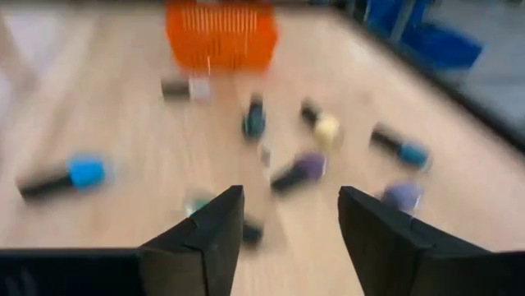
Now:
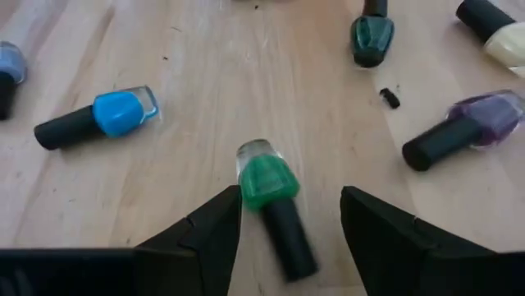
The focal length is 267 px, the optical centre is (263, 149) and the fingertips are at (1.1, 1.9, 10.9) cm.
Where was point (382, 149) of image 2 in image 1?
[261, 190]
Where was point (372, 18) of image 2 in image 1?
[253, 115]
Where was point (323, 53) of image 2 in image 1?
[226, 134]
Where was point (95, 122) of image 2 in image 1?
[68, 174]
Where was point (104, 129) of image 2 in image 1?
[73, 180]
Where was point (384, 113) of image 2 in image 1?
[262, 170]
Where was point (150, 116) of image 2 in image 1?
[108, 173]
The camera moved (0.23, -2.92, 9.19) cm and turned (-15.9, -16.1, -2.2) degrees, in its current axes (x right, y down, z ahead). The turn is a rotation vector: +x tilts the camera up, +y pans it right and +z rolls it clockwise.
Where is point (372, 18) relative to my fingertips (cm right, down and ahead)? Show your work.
Same point in image 1: (253, 115)
Lens distortion: small
With the camera's turn undone = (253, 115) rotated by (15.9, 16.1, 2.2) degrees = (335, 33)
Disparity in x = 335 − 372 = -37 px
Pixels from centre = 335 − 263 = 72 px
Depth = (focal length × move right − pixels from centre × move ahead) ÷ disparity = (267 × 0.23 − 72 × 9.19) ÷ (-37) = (61.41 − 661.68) ÷ (-37) = -600.27 ÷ (-37) = 16.2 cm
Right of the camera = (x − centre x) × depth ÷ focal length = (372 − 263) × 16.2 ÷ 267 = 6.6 cm
Down from the camera = (y − centre y) × depth ÷ focal length = (18 − 149) × 16.2 ÷ 267 = -7.9 cm
From the fingertips = (right, down, depth) − fingertips = (6.6, -7.9, 16.2) − (1.1, 1.9, 10.9) = (5.5, -9.8, 5.3) cm
Between the fingers? no
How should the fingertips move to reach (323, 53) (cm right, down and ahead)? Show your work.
Same point in image 1: (226, 134)
Lens distortion: small
With the camera's turn undone = (226, 134) rotated by (15.9, 16.1, 2.2) degrees = (304, 56)
Disparity in x = 304 − 323 = -19 px
Pixels from centre = 304 − 263 = 41 px
Depth = (focal length × move right − pixels from centre × move ahead) ÷ disparity = (267 × 0.23 − 41 × 9.19) ÷ (-19) = (61.41 − 376.79) ÷ (-19) = -315.38 ÷ (-19) = 16.6 cm
Right of the camera = (x − centre x) × depth ÷ focal length = (323 − 263) × 16.6 ÷ 267 = 3.7 cm
Down from the camera = (y − centre y) × depth ÷ focal length = (53 − 149) × 16.6 ÷ 267 = -6.0 cm
From the fingertips = (right, down, depth) − fingertips = (3.7, -6.0, 16.6) − (1.1, 1.9, 10.9) = (2.6, -7.9, 5.7) cm
Between the fingers? no
